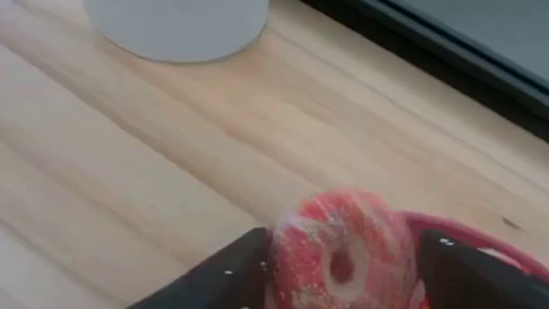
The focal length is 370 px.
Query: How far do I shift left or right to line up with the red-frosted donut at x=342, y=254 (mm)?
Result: 2mm left
